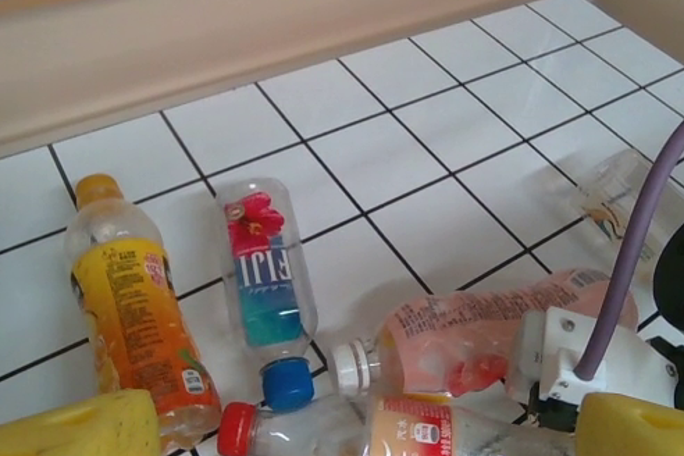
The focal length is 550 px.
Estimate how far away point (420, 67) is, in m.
0.61
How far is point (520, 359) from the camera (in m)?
0.25
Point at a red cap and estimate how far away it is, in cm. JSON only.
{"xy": [239, 416], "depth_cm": 31.4}
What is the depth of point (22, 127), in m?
0.49
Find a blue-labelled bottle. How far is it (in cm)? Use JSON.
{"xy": [264, 264], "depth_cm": 35.7}
